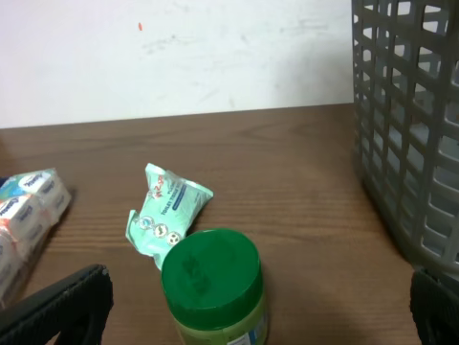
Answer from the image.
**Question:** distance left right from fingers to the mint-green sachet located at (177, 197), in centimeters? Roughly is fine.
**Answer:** 9 centimeters left

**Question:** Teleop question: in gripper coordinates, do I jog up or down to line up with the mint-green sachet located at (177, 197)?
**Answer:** down

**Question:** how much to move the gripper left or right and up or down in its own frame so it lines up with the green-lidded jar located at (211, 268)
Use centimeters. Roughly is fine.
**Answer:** 3 centimeters left, then 7 centimeters down

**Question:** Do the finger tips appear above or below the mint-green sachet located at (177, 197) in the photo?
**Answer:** below

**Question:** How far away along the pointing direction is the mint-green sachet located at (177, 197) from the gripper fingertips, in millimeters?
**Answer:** 220 millimeters

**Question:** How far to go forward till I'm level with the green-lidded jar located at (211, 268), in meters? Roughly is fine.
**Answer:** 0.08 meters

